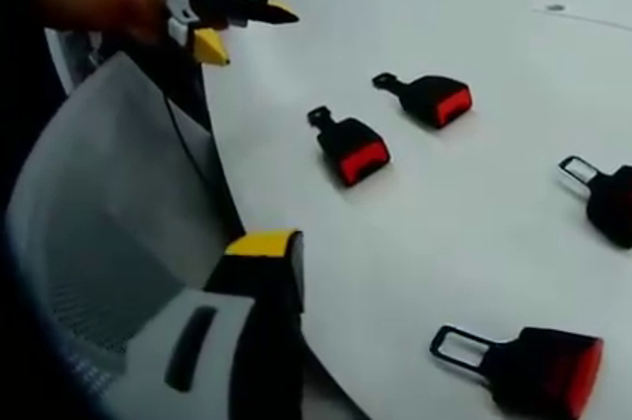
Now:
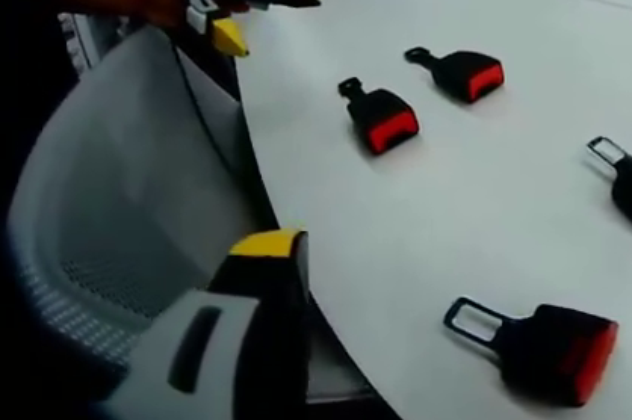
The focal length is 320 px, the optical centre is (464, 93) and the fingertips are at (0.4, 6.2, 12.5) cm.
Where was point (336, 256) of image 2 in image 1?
[317, 288]
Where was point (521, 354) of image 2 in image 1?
[509, 376]
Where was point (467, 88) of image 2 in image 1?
[436, 113]
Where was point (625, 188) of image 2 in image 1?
[599, 206]
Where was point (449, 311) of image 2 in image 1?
[435, 340]
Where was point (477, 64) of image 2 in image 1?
[444, 88]
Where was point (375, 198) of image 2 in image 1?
[351, 229]
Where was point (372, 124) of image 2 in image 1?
[343, 155]
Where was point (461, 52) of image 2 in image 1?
[429, 76]
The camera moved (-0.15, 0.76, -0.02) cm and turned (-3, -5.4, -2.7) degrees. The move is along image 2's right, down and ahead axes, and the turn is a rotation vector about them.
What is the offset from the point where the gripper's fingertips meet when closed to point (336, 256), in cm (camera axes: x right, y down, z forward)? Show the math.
Match in image 1: (317, 288)
Lens distortion: too large to triangulate
Estimated depth ≈ 18.8 cm
Right of the camera ≈ -8.9 cm
Down from the camera ≈ 11.3 cm
Offset = (right, down, depth) - fingertips = (-8.9, 11.3, 18.8) - (0.4, 6.2, 12.5) = (-9.3, 5.1, 6.3) cm
If I closed now, would that point be between the fingertips? no
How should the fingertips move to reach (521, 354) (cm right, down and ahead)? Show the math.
Match in image 1: (509, 376)
Lens distortion: too large to triangulate
Estimated depth ≈ 11.2 cm
Right of the camera ≈ 2.7 cm
Down from the camera ≈ 12.4 cm
Offset = (right, down, depth) - fingertips = (2.7, 12.4, 11.2) - (0.4, 6.2, 12.5) = (2.3, 6.2, -1.3) cm
If I closed now, would that point be between the fingertips? no
